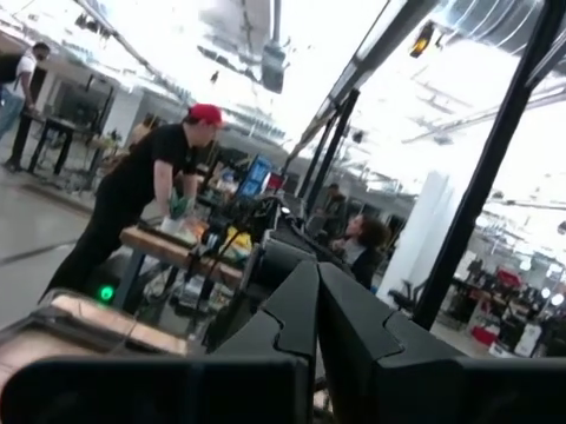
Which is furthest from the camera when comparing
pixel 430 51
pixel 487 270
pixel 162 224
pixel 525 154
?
pixel 487 270

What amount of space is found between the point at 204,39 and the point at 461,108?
3.336 meters

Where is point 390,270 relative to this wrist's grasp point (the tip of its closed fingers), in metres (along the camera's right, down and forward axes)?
(1.503, 0.800, 5.218)

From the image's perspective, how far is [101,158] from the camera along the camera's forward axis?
18.063 feet

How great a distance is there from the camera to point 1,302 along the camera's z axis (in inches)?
99.26

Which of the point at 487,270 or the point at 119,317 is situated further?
the point at 487,270

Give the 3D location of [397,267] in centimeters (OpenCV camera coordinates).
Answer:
(159.7, 77.9, 527.1)

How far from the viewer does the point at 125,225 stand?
218.1 centimetres

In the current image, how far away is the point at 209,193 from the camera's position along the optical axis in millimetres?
3411

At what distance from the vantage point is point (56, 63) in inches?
211.45

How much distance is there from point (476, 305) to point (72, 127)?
20.362 feet

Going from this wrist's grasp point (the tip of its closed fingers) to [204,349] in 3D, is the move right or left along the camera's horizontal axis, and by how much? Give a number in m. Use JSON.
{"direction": "left", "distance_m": 0.191}

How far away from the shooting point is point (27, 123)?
528.1 cm

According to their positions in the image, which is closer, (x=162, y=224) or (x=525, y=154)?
(x=162, y=224)

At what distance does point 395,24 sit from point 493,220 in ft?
12.448

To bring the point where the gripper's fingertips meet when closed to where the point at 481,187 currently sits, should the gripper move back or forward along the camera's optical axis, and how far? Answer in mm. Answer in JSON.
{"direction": "forward", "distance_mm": 636}

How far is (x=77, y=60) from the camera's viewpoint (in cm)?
539.4

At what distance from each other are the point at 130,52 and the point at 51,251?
10.629ft

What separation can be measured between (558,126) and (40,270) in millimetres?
4749

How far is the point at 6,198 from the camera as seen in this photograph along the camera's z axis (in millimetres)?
4340

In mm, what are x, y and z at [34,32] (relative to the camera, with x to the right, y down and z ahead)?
(-3395, -2460, 5237)

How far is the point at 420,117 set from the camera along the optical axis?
480.0 centimetres

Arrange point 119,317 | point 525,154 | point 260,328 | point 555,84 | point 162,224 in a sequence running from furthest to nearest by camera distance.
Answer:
point 525,154 > point 555,84 > point 162,224 > point 119,317 > point 260,328

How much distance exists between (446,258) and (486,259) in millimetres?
5208

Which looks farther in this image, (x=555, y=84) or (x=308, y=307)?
(x=555, y=84)

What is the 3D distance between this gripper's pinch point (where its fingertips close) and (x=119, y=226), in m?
2.267

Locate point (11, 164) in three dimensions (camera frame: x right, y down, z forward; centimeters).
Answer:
(-377.4, -66.2, 530.9)
